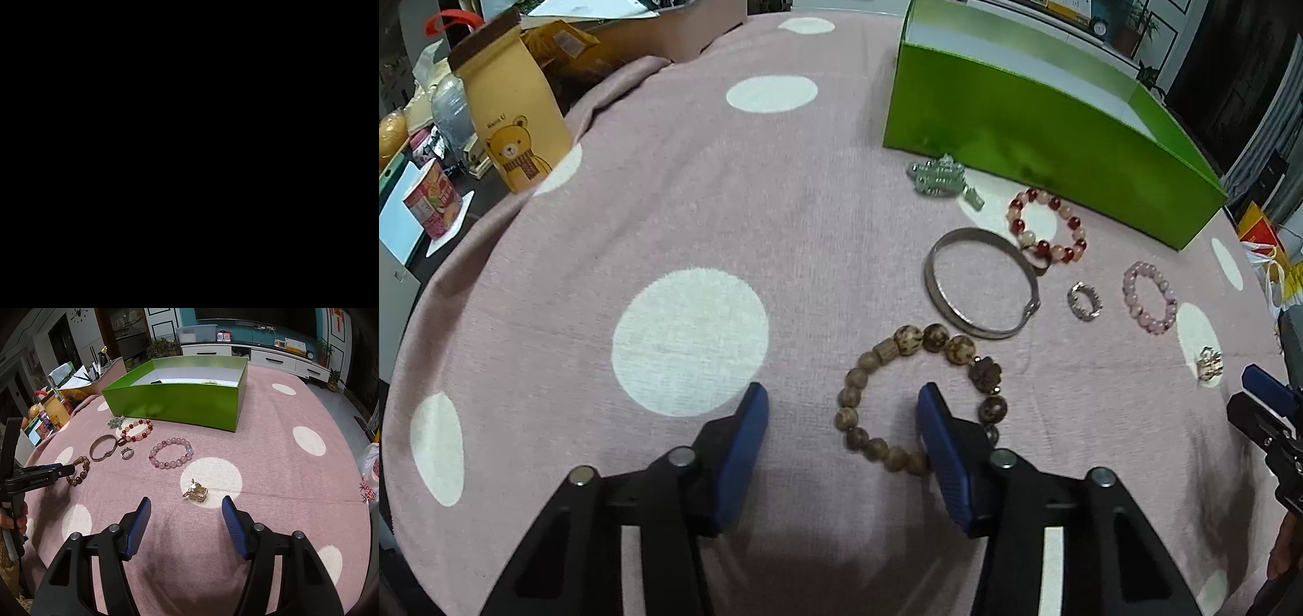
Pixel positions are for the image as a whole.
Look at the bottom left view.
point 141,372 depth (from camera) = 33.6 cm
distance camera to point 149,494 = 16.8 cm
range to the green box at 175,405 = 21.5 cm
